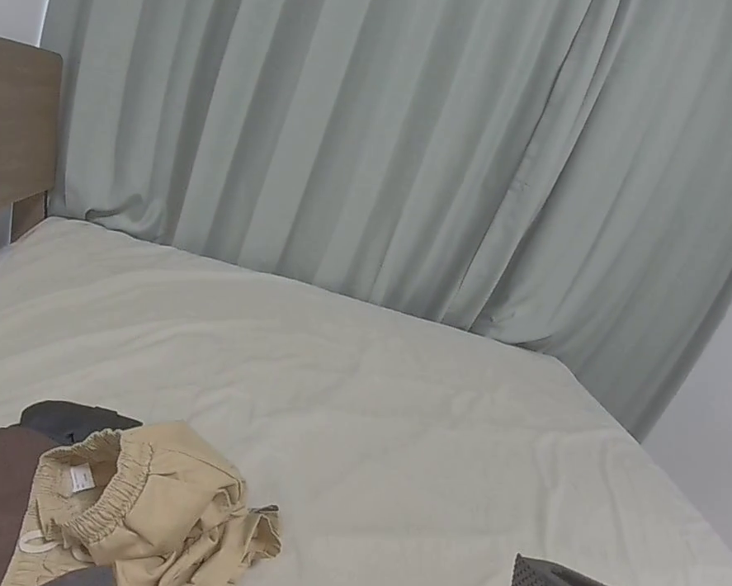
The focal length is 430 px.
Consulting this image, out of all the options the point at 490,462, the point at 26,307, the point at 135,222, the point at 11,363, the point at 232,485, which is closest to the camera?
the point at 232,485

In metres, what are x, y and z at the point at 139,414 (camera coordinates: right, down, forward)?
(-0.324, 0.170, 0.543)

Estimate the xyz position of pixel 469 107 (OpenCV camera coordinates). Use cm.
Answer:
(32.9, -58.2, 131.0)

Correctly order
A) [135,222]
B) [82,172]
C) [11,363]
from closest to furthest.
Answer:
[11,363]
[82,172]
[135,222]

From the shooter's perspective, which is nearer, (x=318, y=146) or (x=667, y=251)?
(x=318, y=146)

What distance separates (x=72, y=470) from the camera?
35.9 centimetres

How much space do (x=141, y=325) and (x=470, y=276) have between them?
1.11 meters

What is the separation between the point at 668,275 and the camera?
1.68 metres

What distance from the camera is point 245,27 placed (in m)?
1.07

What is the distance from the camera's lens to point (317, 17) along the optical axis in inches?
42.95

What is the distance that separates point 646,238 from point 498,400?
1054mm

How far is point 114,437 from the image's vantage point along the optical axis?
0.33m

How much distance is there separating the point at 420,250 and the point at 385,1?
2.599ft

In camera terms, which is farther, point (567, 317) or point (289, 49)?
point (567, 317)

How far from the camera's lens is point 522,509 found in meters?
0.70

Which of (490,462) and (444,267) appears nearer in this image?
(490,462)

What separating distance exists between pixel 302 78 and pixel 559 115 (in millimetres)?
813

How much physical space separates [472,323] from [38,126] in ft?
5.02

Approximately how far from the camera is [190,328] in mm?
825

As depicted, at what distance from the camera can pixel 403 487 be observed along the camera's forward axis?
2.088 feet

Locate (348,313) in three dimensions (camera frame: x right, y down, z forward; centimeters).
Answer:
(-5.1, 5.9, 128.6)

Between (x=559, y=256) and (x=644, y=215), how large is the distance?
0.42 m

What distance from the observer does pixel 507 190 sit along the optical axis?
142.0cm
